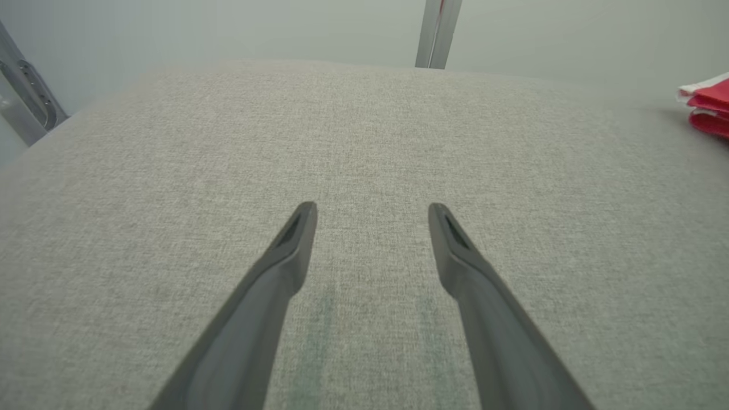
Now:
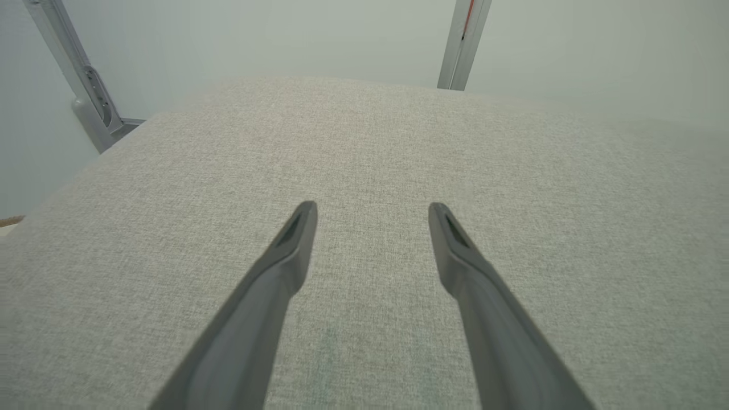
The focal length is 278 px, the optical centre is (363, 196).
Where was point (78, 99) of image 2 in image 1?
[5, 99]
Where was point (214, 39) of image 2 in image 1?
[160, 21]
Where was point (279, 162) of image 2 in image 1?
[204, 175]
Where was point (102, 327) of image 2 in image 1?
out of view
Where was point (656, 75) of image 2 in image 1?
[646, 45]
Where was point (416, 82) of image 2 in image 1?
[392, 61]
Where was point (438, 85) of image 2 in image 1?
[416, 62]
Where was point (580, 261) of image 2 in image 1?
[595, 294]
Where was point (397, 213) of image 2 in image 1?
[355, 242]
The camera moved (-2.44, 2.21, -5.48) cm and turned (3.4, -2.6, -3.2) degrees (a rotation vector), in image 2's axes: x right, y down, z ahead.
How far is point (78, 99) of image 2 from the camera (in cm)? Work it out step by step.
Match in image 1: (5, 99)
Lens distortion: too large to triangulate
Depth by eye ≈ 57.9 cm
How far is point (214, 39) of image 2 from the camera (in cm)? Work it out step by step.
Match in image 1: (160, 21)
Lens distortion: too large to triangulate
Depth by eye ≈ 69.5 cm
